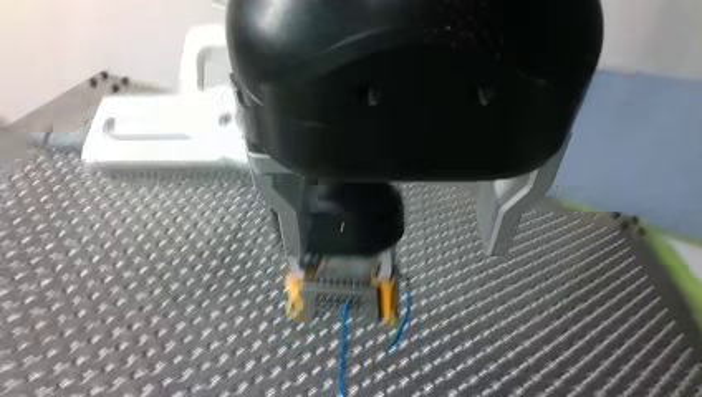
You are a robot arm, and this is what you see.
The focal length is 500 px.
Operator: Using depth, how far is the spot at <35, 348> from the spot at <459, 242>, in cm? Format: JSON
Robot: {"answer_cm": 43.2}
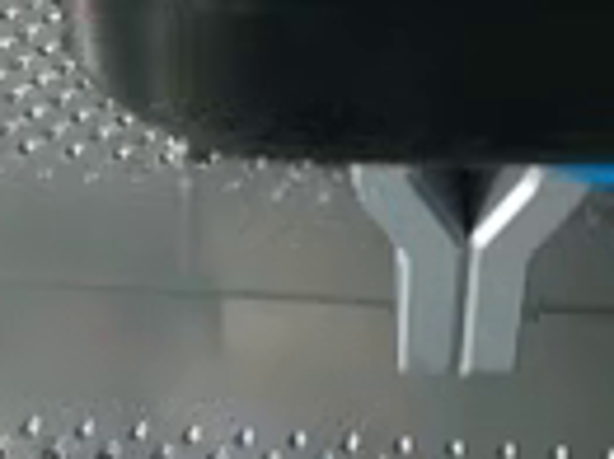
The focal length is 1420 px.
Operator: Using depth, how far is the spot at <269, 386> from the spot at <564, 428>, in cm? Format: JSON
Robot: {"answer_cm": 11.5}
